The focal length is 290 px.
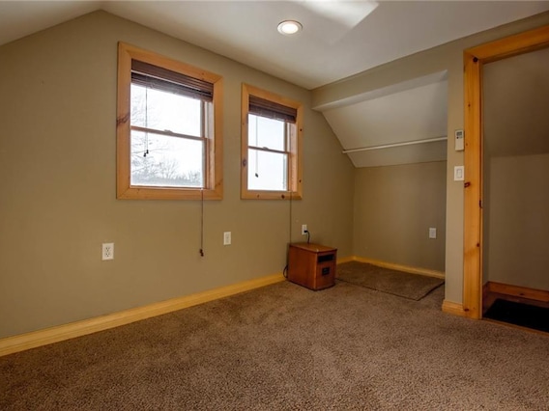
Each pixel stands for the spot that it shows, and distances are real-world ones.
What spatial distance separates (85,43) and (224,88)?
41.1 inches

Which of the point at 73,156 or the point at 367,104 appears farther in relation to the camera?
the point at 367,104

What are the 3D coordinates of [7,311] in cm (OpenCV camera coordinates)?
(-150, 60, 168)

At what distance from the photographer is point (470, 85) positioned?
211cm

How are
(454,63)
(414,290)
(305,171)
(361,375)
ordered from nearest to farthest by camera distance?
(361,375)
(454,63)
(414,290)
(305,171)

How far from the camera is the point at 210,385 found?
4.49ft

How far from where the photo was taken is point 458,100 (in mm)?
2181

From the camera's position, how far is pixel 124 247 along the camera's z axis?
2.08 meters

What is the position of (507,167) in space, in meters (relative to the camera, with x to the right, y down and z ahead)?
(2.29, -0.37, 2.74)

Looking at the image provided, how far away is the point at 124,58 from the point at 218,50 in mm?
786

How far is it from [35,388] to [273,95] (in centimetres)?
279

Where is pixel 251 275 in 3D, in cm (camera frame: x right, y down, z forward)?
(-22, 69, 284)

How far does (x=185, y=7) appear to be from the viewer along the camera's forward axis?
6.29ft

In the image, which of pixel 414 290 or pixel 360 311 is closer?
pixel 360 311

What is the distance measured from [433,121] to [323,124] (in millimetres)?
1227

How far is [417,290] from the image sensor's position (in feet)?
8.89

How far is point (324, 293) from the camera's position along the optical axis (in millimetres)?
2677

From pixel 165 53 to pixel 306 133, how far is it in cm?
167

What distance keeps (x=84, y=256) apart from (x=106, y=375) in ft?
2.63

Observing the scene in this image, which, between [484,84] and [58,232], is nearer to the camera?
[58,232]

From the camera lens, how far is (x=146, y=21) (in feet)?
6.89

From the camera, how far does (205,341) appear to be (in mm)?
1798

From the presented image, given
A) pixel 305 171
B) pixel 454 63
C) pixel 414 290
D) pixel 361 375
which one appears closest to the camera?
pixel 361 375
